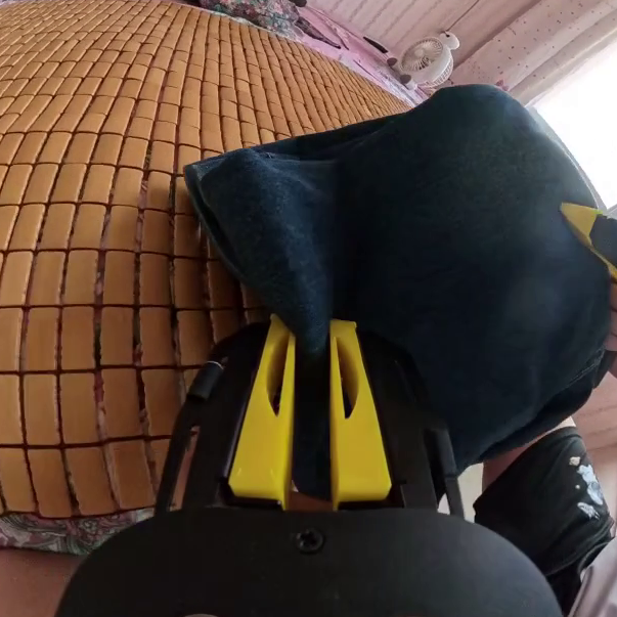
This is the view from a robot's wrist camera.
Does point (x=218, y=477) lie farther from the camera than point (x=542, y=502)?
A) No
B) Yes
A
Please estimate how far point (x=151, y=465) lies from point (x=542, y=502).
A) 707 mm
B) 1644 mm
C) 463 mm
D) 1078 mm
C
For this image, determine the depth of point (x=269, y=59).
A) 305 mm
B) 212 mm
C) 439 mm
C
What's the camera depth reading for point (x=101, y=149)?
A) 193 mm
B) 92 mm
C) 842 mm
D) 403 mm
A
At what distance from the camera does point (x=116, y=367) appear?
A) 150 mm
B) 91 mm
A
